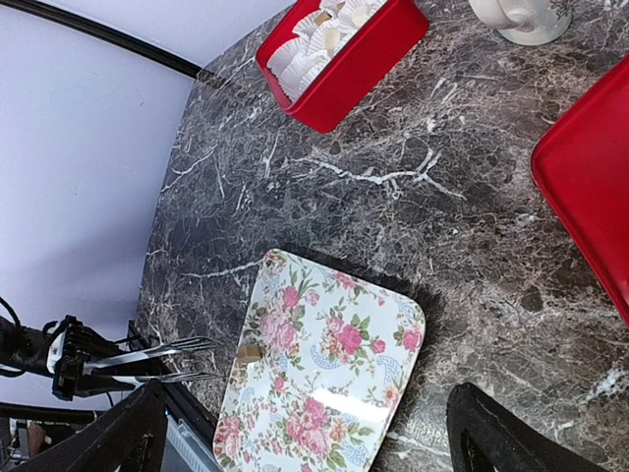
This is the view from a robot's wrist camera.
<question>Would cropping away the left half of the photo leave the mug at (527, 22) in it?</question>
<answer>Yes</answer>
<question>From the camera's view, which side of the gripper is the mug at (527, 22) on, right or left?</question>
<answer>Right</answer>
